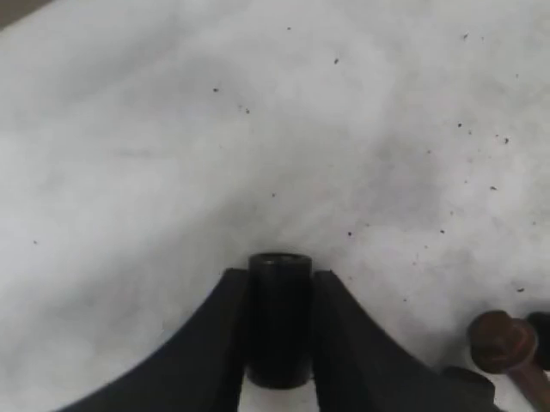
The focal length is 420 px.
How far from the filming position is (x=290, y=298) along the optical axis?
0.352 feet

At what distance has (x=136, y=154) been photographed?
0.12m

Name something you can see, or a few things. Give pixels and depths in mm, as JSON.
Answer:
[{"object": "bare sleeve", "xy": [280, 325], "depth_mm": 107}]

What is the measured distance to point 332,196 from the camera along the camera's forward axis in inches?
5.25

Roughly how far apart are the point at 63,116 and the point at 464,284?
0.438ft

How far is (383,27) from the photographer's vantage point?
0.14m

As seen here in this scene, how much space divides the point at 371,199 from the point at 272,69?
0.05 m

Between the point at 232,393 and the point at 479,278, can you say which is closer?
the point at 232,393

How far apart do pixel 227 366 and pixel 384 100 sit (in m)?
0.10

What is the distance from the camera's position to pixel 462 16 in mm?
144

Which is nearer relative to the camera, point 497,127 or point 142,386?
point 142,386

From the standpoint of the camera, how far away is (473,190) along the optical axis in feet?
0.46

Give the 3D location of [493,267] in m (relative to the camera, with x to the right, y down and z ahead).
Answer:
(0.072, 0.026, 0.141)

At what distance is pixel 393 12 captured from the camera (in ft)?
0.46

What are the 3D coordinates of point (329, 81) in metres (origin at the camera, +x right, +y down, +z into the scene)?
(0.017, -0.034, 0.135)

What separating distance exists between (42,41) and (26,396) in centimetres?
9.8

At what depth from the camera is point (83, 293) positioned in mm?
120
